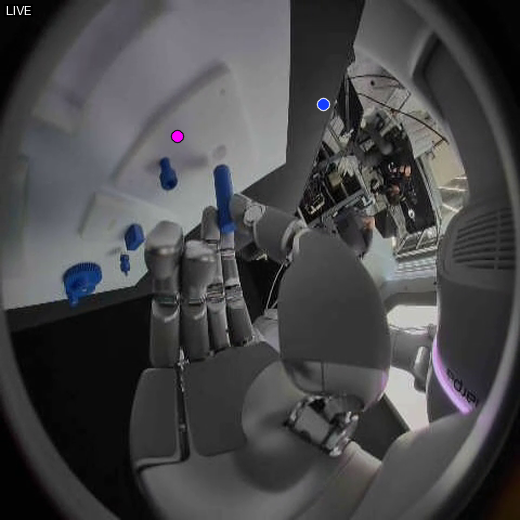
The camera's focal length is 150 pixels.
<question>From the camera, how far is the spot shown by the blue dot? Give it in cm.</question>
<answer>Around 12.6 cm.</answer>
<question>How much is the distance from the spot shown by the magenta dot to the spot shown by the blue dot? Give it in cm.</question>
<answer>Around 16.5 cm.</answer>
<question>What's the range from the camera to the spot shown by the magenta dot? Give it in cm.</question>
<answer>Around 8.5 cm.</answer>
